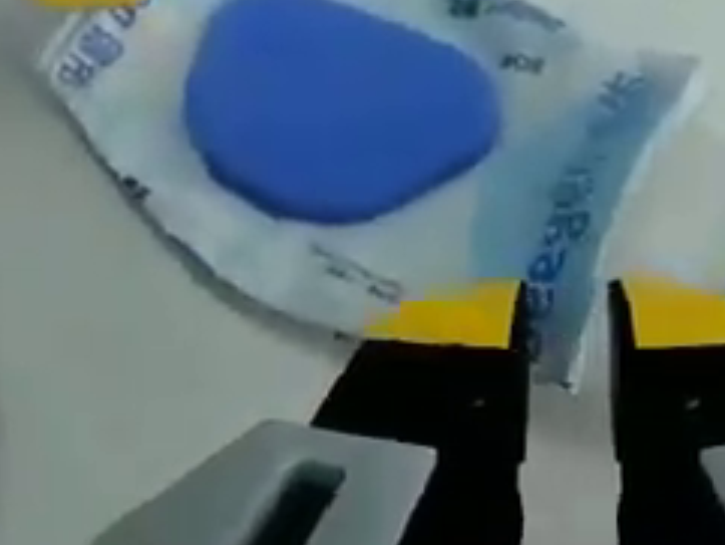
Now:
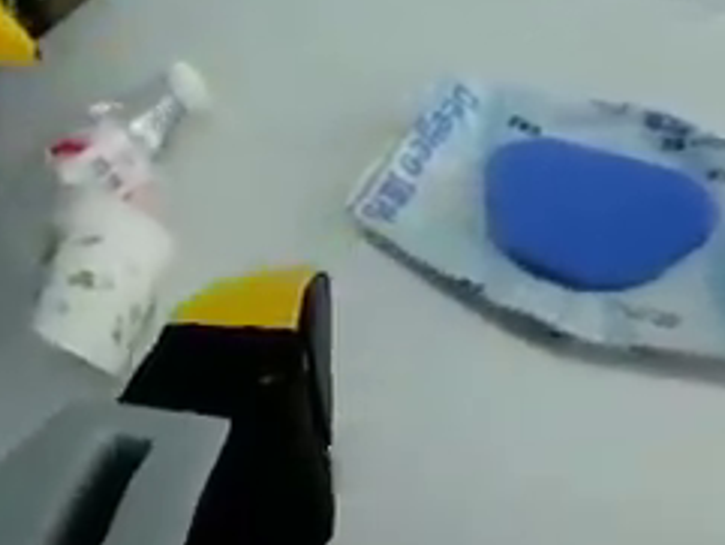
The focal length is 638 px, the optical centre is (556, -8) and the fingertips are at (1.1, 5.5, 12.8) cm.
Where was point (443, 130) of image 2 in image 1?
out of view
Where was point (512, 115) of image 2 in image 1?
out of view
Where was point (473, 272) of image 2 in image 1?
[147, 172]
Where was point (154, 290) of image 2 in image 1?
out of view
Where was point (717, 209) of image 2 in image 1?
[505, 114]
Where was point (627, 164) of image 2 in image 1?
[390, 32]
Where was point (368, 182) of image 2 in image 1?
[70, 33]
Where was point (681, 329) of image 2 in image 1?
[405, 308]
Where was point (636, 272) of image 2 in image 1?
[367, 198]
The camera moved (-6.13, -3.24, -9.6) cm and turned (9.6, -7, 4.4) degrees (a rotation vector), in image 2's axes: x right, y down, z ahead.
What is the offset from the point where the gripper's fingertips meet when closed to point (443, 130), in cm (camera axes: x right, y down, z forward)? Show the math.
In image 1: out of view, so can't triangulate
Depth ≈ 32.0 cm
Right of the camera ≈ -5.8 cm
Down from the camera ≈ 7.2 cm
Offset = (right, down, depth) - fingertips = (-5.8, 7.2, 32.0) - (1.1, 5.5, 12.8) = (-6.9, 1.7, 19.2) cm
Between the fingers? no
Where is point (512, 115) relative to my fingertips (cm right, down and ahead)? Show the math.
In image 1: out of view, so can't triangulate
Depth ≈ 33.1 cm
Right of the camera = (x - centre x) · depth / focal length = (512 - 556) · 33.1 / 638 = -2.3 cm
Down from the camera = (y - centre y) · depth / focal length = (115 - (-8)) · 33.1 / 638 = 6.4 cm
Offset = (right, down, depth) - fingertips = (-2.3, 6.4, 33.1) - (1.1, 5.5, 12.8) = (-3.4, 0.9, 20.3) cm
Between the fingers? no
